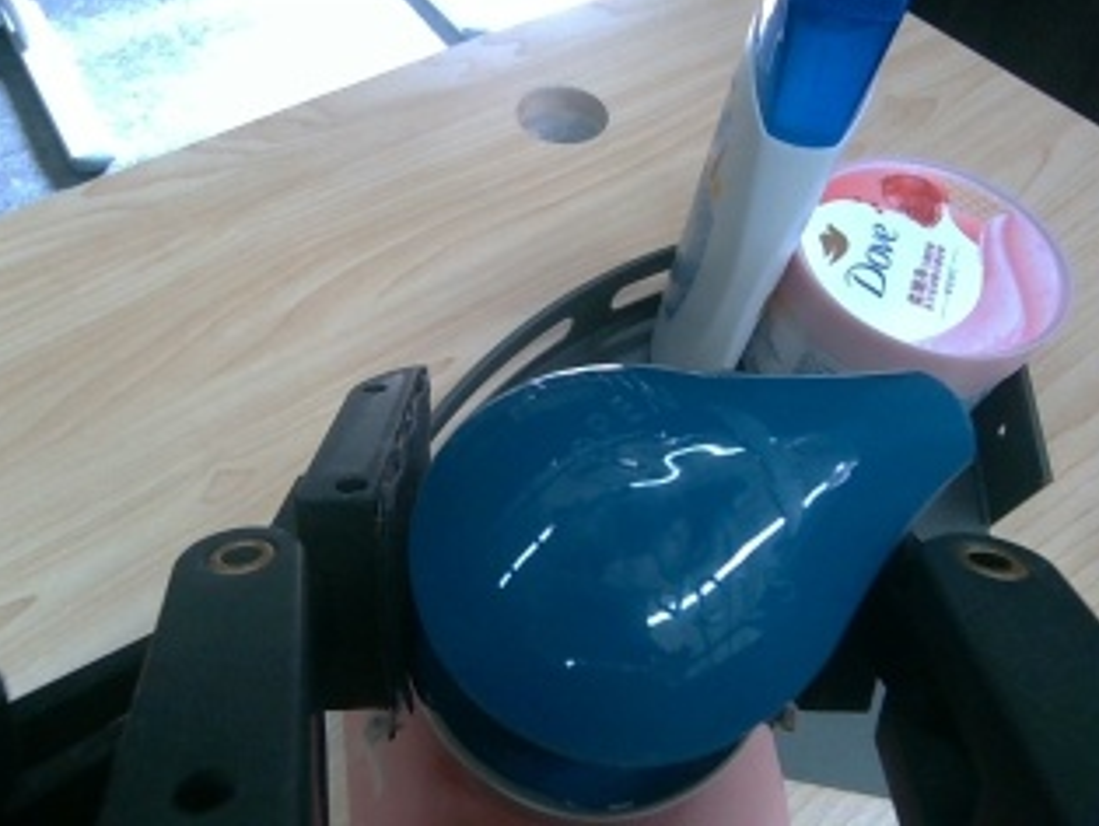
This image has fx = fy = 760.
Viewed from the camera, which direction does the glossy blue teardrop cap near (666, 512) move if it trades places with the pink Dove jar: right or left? Right
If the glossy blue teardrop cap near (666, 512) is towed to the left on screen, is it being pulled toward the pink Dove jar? No
